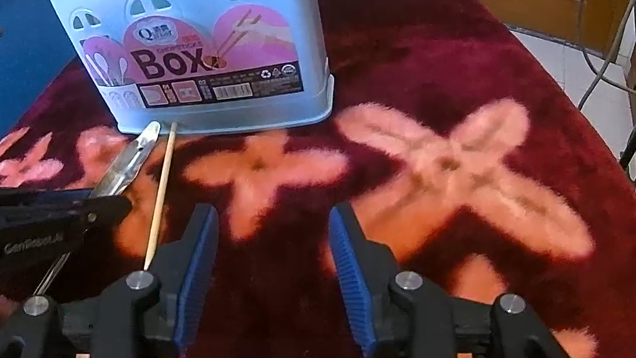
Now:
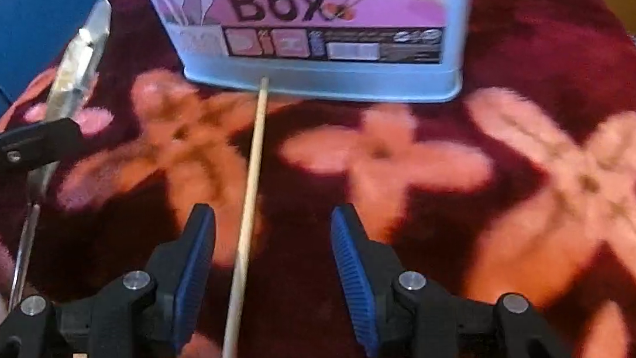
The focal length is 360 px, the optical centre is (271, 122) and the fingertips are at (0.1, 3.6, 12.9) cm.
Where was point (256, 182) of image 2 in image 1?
[163, 198]
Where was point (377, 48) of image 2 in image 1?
[249, 86]
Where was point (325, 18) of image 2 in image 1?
[206, 68]
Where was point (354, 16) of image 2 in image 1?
[225, 64]
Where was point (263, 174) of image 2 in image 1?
[169, 192]
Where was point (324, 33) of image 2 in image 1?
[208, 80]
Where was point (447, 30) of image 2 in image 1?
[299, 63]
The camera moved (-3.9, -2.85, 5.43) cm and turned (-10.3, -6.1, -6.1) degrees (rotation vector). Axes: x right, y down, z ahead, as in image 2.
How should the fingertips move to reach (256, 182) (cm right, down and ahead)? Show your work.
Same point in image 1: (163, 198)
Lens distortion: small
With the camera's turn undone = (163, 198) rotated by (10.3, 6.1, 6.1) degrees = (202, 122)
Parallax in y = 122 − 182 = -60 px
Pixels from centre = 122 − 122 = 0 px
Depth = (focal length × move down − pixels from centre × move ahead) ÷ parallax = (360 × (-2.85) − 0 × 5.43) ÷ (-60) = (-1026 − 0) ÷ (-60) = -1026 ÷ (-60) = 17.1 cm
Right of the camera = (x − centre x) × depth ÷ focal length = (256 − 271) × 17.1 ÷ 360 = -0.7 cm
Down from the camera = (y − centre y) × depth ÷ focal length = (182 − 122) × 17.1 ÷ 360 = 2.9 cm
Offset = (right, down, depth) − fingertips = (-0.7, 2.9, 17.1) − (0.1, 3.6, 12.9) = (-0.8, -0.7, 4.2) cm
Would closing now pinch that exact spot? no
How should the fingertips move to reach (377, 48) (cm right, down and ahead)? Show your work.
Same point in image 1: (249, 86)
Lens distortion: small
With the camera's turn undone = (249, 86) rotated by (10.3, 6.1, 6.1) degrees = (295, 19)
Parallax in x = 295 − 377 = -82 px
Pixels from centre = 295 − 271 = 24 px
Depth = (focal length × move right − pixels from centre × move ahead) ÷ parallax = (360 × (-3.9) − 24 × 5.43) ÷ (-82) = (-1404 − 130.32) ÷ (-82) = -1534.32 ÷ (-82) = 18.7 cm
Right of the camera ≈ 5.7 cm
Down from the camera ≈ -4.0 cm
Offset = (right, down, depth) − fingertips = (5.7, -4.0, 18.7) − (0.1, 3.6, 12.9) = (5.6, -7.6, 5.8) cm
Would closing now pinch that exact spot? no
